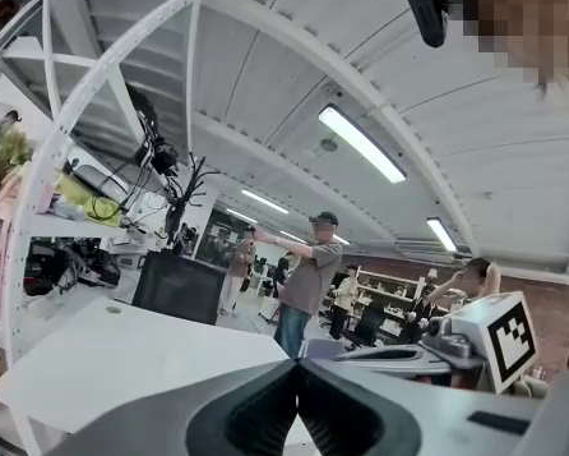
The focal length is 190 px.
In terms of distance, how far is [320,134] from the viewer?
2463 mm

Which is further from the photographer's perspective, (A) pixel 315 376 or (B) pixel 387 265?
(B) pixel 387 265

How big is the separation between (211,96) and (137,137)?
7.281 ft

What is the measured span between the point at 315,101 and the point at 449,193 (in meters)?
2.03

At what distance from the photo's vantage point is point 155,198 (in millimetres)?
2210

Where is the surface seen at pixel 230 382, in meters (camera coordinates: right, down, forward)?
(-0.024, 0.065, 0.065)

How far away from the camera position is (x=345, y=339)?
137.41 inches

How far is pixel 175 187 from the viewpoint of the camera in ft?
4.84

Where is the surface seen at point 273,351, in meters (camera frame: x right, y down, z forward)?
(-0.051, 0.529, 0.718)

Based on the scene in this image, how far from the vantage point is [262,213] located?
17.311 ft

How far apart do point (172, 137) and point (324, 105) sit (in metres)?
1.55

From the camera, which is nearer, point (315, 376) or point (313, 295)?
point (315, 376)

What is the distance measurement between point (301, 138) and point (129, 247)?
97.53 inches

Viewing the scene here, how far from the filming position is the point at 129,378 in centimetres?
28.5

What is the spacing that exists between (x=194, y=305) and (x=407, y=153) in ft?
7.72

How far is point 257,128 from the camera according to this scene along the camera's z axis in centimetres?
277.8

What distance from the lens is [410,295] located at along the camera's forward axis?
12.114 feet

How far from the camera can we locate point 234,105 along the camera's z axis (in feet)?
7.98

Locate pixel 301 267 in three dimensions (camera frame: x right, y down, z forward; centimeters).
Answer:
(14.4, 32.8, 157.4)

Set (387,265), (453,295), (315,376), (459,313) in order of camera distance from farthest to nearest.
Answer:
(387,265)
(453,295)
(459,313)
(315,376)

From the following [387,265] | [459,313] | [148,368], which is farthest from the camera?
[387,265]

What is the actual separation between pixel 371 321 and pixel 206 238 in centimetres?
417.3

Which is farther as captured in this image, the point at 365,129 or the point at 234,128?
the point at 234,128
